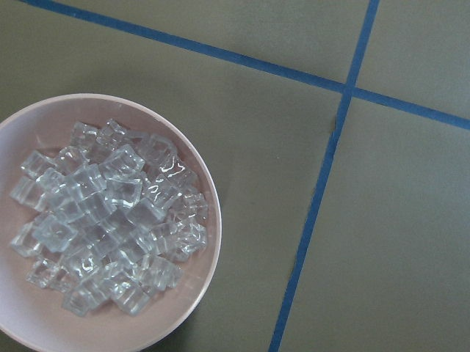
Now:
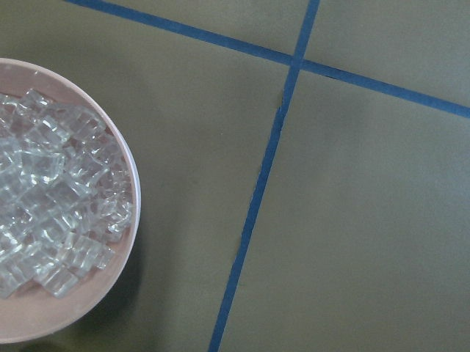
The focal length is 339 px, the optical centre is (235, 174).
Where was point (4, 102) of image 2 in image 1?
[84, 131]
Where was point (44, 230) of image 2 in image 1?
[123, 252]
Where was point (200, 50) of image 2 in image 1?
[258, 80]
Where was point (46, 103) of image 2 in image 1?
[124, 132]
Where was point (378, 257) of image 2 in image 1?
[426, 274]
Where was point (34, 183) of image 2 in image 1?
[115, 207]
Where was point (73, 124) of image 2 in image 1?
[149, 151]
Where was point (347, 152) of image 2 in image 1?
[397, 174]
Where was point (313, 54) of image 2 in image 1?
[365, 83]
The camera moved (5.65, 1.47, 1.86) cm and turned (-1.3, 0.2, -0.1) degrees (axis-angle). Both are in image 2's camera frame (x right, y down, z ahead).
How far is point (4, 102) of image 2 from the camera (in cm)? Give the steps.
Match in image 1: (84, 131)
Lens distortion: small
With the camera's turn undone = (84, 131) rotated by (1.3, -0.2, 0.1) degrees = (82, 123)
Parallax in x = 82 - 4 = 78 px
Pixels from centre = 82 - 235 = -153 px
Depth = (focal length × move right - pixels from centre × move ahead) / parallax = (339 × 5.65 - (-153) × 1.86) / 78 = (1915.35 - (-284.58)) / 78 = 2199.93 / 78 = 28.2 cm
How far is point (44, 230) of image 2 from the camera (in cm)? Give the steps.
Match in image 1: (123, 252)
Lens distortion: small
With the camera's turn undone = (123, 252) rotated by (1.3, -0.2, 0.1) degrees = (122, 244)
Parallax in x = 122 - 44 = 78 px
Pixels from centre = 122 - 235 = -113 px
Depth = (focal length × move right - pixels from centre × move ahead) / parallax = (339 × 5.65 - (-113) × 1.86) / 78 = (1915.35 - (-210.18)) / 78 = 2125.53 / 78 = 27.3 cm
